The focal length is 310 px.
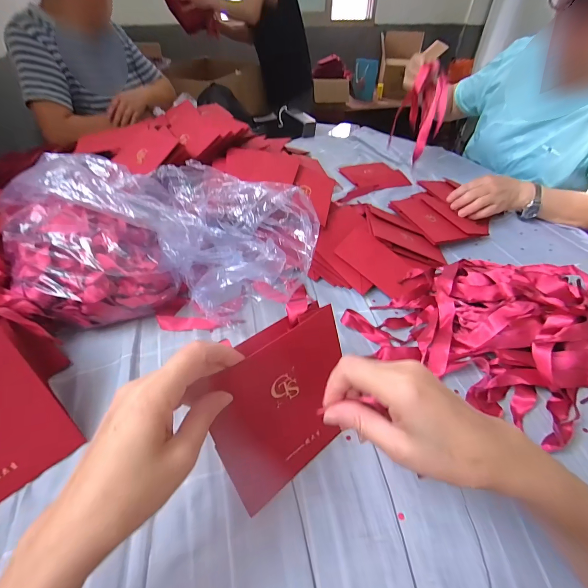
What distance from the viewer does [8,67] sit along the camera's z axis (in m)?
0.904

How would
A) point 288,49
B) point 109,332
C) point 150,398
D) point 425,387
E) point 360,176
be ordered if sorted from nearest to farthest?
point 150,398, point 425,387, point 109,332, point 360,176, point 288,49

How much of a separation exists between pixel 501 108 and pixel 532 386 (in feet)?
2.326

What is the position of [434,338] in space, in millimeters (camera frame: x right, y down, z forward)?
(175, 56, 381)

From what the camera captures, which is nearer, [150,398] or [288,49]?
[150,398]

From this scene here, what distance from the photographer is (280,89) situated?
5.430 feet

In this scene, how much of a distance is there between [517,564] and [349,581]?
0.448 feet

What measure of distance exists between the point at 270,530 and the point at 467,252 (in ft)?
1.715

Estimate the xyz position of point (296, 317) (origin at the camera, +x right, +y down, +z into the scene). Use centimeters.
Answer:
(0.2, 2.1, 27.7)

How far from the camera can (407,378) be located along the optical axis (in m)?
0.193

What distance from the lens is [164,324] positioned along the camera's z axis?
1.383 ft

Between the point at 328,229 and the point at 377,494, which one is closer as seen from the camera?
the point at 377,494

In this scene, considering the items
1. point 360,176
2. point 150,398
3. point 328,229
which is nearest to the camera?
point 150,398

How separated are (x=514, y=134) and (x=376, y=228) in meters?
0.509

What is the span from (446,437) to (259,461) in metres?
0.157

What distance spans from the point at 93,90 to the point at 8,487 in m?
1.126

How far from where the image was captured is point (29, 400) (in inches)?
11.47

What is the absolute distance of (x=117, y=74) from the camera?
1.001 metres

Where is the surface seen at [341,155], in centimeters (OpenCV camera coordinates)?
(14.1, -40.8, 90.3)

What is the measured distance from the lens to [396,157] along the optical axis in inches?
33.26

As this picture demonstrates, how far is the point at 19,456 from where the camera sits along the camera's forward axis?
28.6 centimetres

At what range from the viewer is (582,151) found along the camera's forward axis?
64.9 cm
